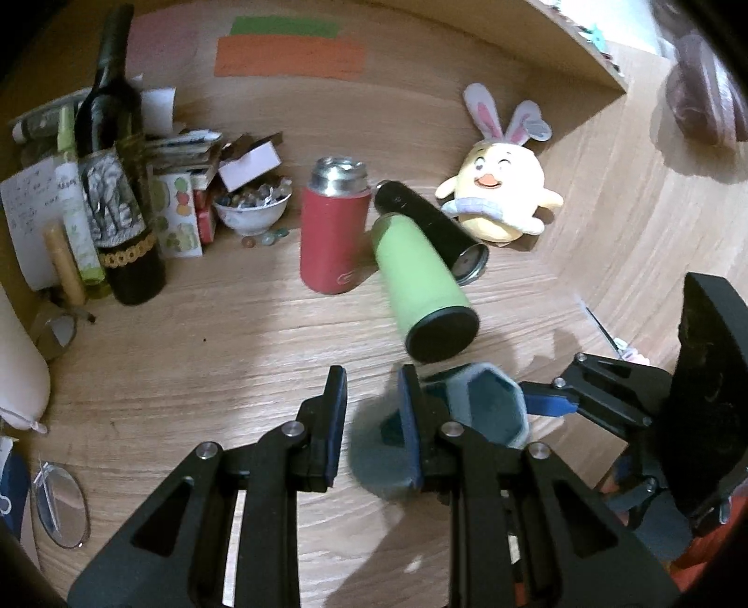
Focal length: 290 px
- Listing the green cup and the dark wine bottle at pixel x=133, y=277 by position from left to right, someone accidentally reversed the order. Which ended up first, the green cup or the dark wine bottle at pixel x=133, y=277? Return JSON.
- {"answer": "the green cup"}
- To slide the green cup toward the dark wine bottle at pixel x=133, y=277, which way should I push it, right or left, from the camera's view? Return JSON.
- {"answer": "left"}
